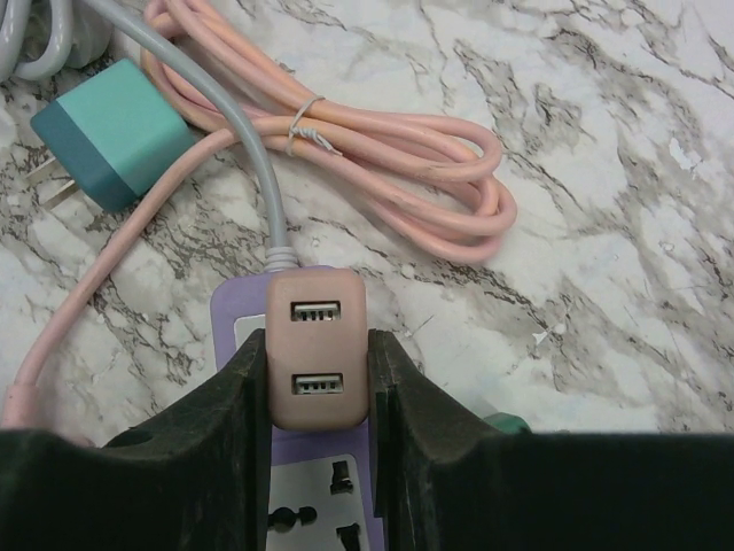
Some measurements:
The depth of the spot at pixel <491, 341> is 0.192 m.
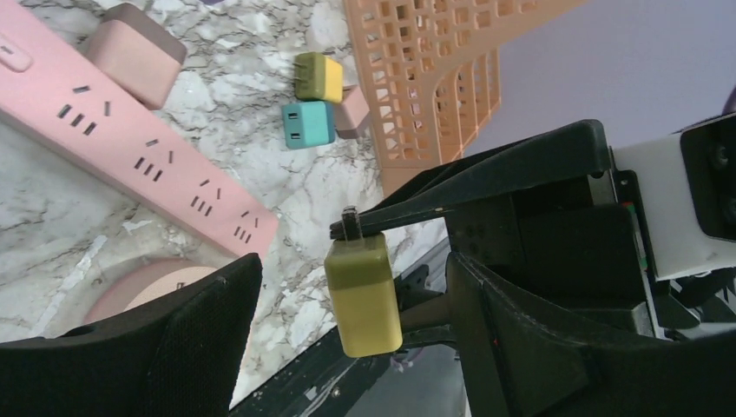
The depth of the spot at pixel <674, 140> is 0.148 m.
